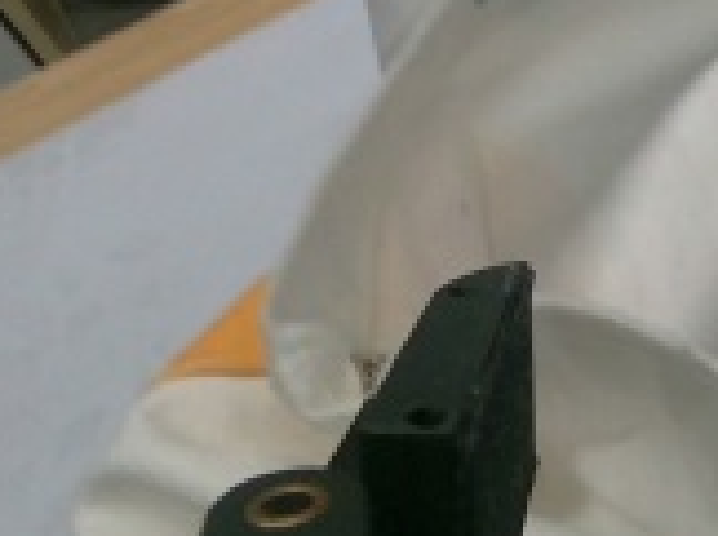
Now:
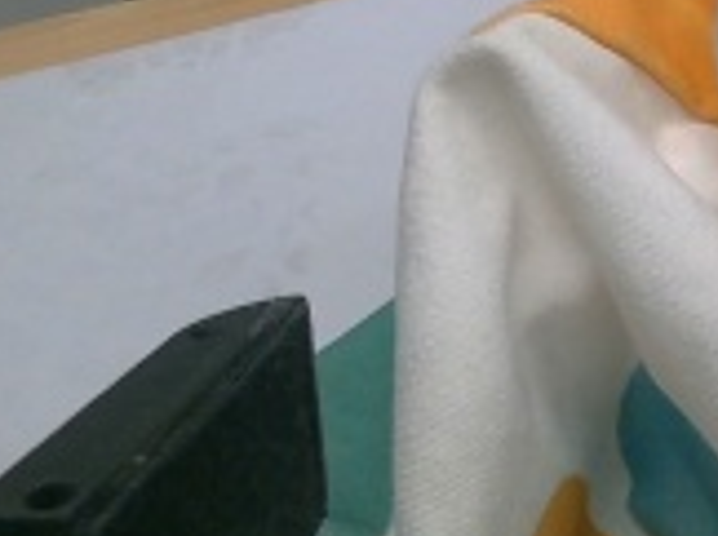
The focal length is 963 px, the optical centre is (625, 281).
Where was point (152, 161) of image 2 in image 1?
[0, 318]
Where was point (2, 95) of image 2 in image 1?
out of view
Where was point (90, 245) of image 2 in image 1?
out of view
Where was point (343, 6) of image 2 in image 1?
[178, 86]
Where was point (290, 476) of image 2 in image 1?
on the gripper
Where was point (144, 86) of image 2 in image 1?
out of view
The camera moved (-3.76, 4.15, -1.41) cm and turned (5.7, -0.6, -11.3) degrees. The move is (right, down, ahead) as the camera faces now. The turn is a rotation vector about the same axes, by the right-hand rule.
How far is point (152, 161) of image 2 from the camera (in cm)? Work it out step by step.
Same point in image 1: (0, 318)
Lens distortion: small
Without the rotation = (0, 318) rotated by (-5.7, 0.6, 11.3) degrees = (8, 291)
Disparity in x = 8 - 152 = -144 px
Pixels from centre = 8 - 625 = -617 px
Depth = (focal length · move right - pixels from centre · move ahead) / disparity = (963 · (-3.76) - (-617) · (-1.41)) / (-144) = (-3620.88 - 869.97) / (-144) = -4490.85 / (-144) = 31.2 cm
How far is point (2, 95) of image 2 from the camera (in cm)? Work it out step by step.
Same point in image 1: out of view, so can't triangulate
Estimated depth ≈ 34.5 cm
